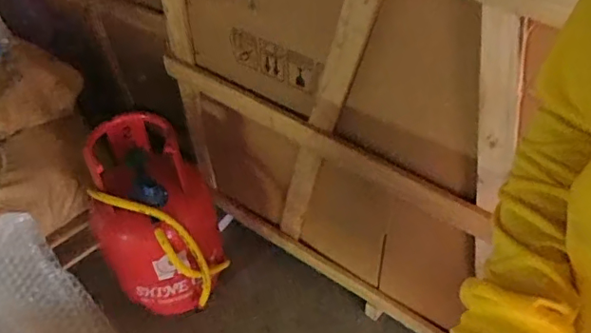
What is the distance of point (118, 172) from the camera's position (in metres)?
1.151

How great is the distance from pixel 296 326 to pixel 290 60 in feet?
2.414

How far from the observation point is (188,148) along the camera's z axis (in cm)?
150.6

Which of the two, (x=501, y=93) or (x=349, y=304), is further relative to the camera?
(x=349, y=304)

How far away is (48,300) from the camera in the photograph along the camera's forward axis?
2.061 ft

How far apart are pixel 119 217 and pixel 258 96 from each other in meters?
0.424

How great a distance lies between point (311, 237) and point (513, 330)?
3.606 feet

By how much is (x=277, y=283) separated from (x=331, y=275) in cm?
15.5

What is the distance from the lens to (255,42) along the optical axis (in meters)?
1.135

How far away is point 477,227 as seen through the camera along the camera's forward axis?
3.155 ft

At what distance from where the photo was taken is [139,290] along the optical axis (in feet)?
4.469

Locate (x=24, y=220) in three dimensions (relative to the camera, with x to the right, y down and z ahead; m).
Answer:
(-0.344, 0.068, 0.685)

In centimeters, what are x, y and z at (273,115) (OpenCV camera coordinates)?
(-4.8, -10.9, 116.2)

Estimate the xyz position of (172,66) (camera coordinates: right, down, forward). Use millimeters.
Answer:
(-304, -248, 1334)

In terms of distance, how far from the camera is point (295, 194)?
135.1 cm

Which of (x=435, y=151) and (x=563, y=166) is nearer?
(x=563, y=166)

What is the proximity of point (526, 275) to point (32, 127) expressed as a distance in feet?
4.537

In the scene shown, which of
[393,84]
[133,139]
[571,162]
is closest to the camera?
[571,162]

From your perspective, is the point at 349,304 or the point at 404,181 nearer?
the point at 404,181

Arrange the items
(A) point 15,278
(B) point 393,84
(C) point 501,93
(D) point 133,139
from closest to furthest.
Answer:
(A) point 15,278
(C) point 501,93
(B) point 393,84
(D) point 133,139

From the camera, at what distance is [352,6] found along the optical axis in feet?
2.971

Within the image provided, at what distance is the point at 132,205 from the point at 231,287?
0.525 m

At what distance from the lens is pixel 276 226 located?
1.522 m
